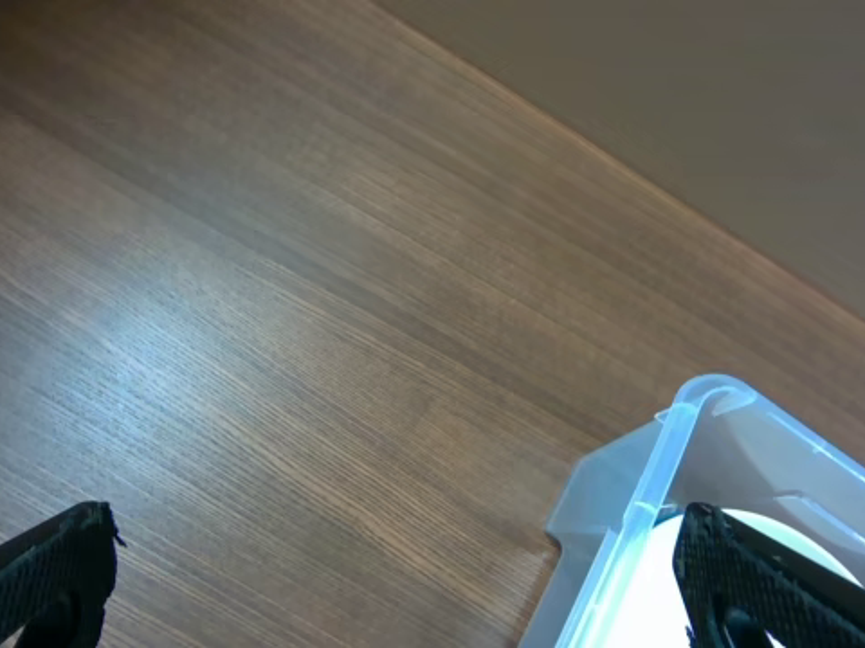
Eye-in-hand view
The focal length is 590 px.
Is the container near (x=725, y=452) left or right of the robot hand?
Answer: Right
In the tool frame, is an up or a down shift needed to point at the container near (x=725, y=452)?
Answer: Down
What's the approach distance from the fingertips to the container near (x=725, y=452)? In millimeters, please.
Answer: ~195 mm
